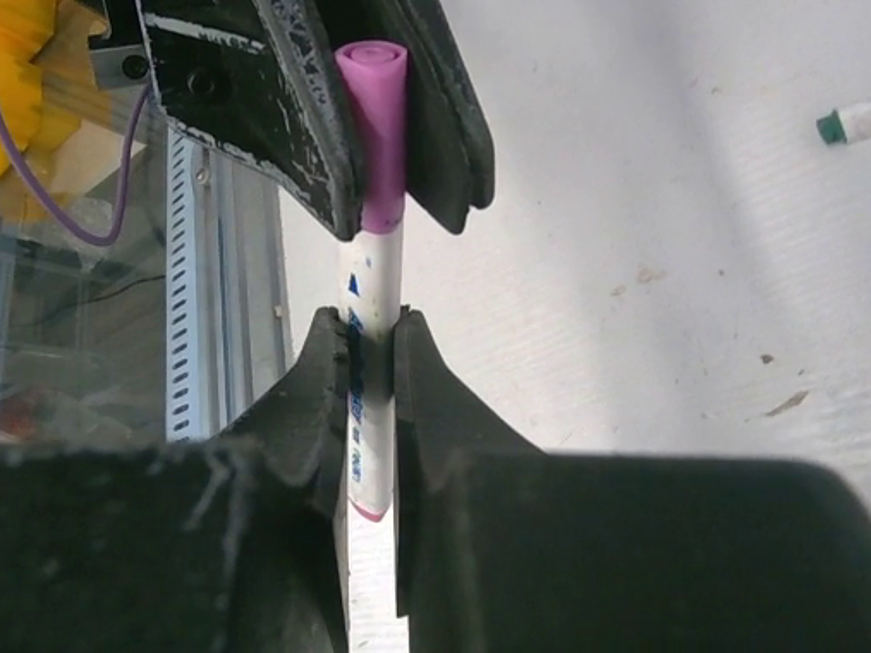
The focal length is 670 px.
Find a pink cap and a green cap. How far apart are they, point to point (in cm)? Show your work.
Pink cap: at (373, 64), depth ≈ 10.0 cm
Green cap: at (832, 133), depth ≈ 23.5 cm
Offset across the image ≈ 16.2 cm
Depth offset = 23.5 - 10.0 = 13.5 cm
Straight-line distance = √(offset across the image² + depth offset²) = √(16.2² + 13.5²) = 21.1 cm
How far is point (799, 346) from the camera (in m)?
0.230
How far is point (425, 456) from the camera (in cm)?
7.3
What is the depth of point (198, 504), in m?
0.033
